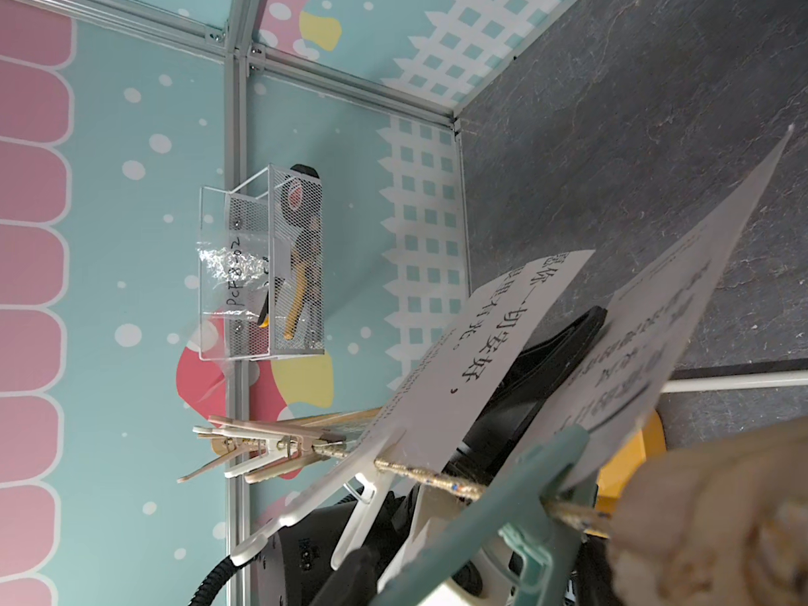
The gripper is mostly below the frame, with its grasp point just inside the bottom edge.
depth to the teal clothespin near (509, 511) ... 9 cm
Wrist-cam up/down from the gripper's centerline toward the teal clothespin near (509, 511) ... Up
